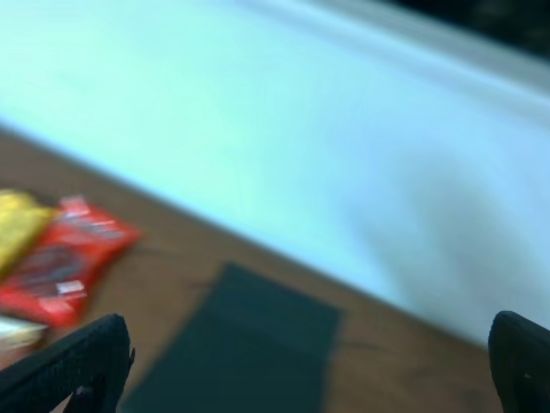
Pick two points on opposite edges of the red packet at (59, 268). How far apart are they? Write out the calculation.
True span: about 17.2 cm
Edges: (26, 316), (100, 211)
Apparent span = sqrt((100 - 26)^2 + (316 - 211)^2) = 128 px
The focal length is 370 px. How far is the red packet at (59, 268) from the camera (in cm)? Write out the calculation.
Depth = focal length * true span / apparent span = 370 * 17.2 / 128 = 49.7 cm
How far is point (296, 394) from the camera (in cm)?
45.2
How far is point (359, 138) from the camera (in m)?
0.433
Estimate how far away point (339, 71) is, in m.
0.392
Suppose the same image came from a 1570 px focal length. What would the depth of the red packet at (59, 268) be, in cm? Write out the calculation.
Depth = focal length * true span / apparent span = 1570 * 17.2 / 128 = 211.0 cm
